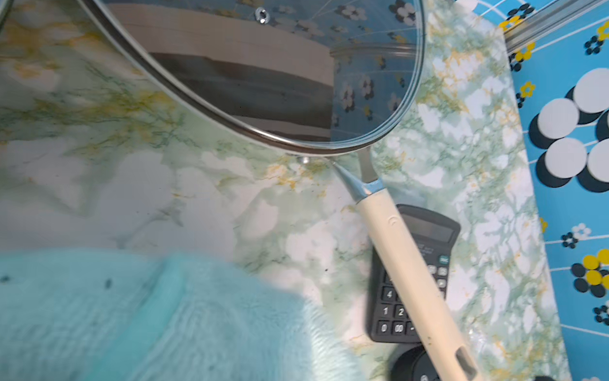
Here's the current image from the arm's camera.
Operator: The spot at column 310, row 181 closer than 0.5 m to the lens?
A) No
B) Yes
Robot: B)
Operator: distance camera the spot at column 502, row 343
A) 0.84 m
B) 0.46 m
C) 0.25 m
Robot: B)
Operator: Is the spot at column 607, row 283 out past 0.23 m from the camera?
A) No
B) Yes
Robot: B)
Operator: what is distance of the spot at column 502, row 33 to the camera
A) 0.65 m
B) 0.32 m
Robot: A)
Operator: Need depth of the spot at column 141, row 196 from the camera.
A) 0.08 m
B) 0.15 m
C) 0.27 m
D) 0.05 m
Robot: C)
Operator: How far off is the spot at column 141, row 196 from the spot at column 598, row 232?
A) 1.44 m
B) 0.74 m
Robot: B)
